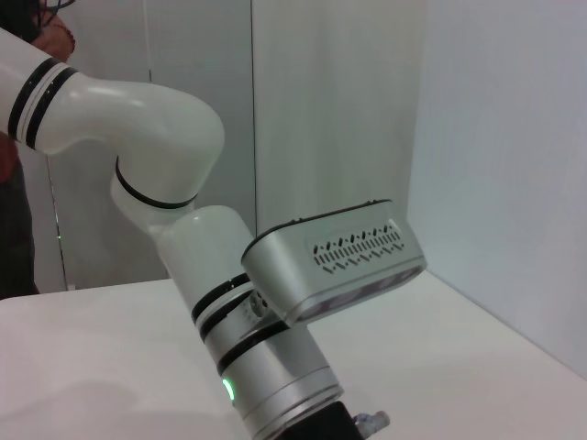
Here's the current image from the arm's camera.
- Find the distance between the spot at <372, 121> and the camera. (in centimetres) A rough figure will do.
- Roughly 120 centimetres from the viewpoint.
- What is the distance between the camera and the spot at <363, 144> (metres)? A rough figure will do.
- Around 1.25 metres.
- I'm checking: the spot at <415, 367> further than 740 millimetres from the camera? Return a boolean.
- false
